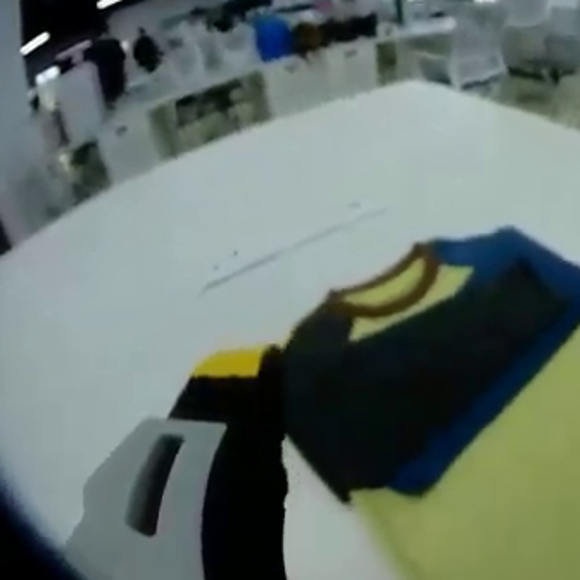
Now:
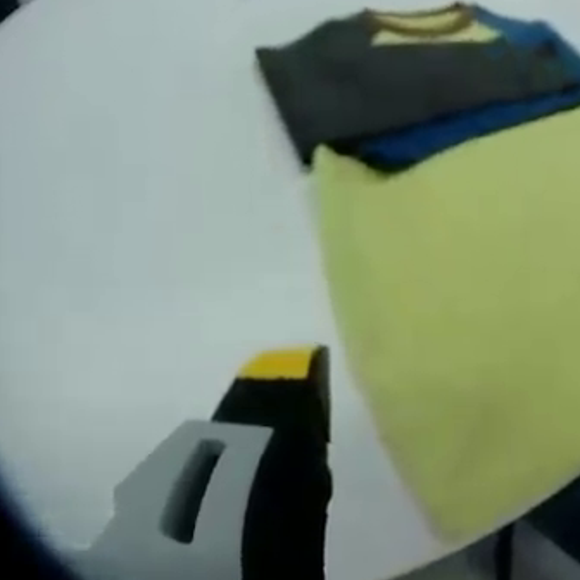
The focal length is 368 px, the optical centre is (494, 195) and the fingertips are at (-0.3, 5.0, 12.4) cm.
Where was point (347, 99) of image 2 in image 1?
[352, 429]
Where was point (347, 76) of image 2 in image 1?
[343, 400]
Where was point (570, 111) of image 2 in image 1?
[567, 343]
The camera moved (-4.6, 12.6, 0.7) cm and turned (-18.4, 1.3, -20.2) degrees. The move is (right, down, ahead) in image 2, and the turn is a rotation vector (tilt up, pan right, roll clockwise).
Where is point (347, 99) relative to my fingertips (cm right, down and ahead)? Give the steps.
Match in image 1: (352, 429)
Lens distortion: too large to triangulate
Depth by eye ≈ 25.3 cm
Right of the camera ≈ -11.0 cm
Down from the camera ≈ -7.2 cm
Offset = (right, down, depth) - fingertips = (-11.0, -7.2, 25.3) - (-0.3, 5.0, 12.4) = (-10.7, -12.2, 12.9) cm
Between the fingers? no
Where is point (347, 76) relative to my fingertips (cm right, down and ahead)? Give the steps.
Match in image 1: (343, 400)
Lens distortion: too large to triangulate
Depth by eye ≈ 27.1 cm
Right of the camera ≈ -11.9 cm
Down from the camera ≈ -9.7 cm
Offset = (right, down, depth) - fingertips = (-11.9, -9.7, 27.1) - (-0.3, 5.0, 12.4) = (-11.6, -14.7, 14.7) cm
Between the fingers? no
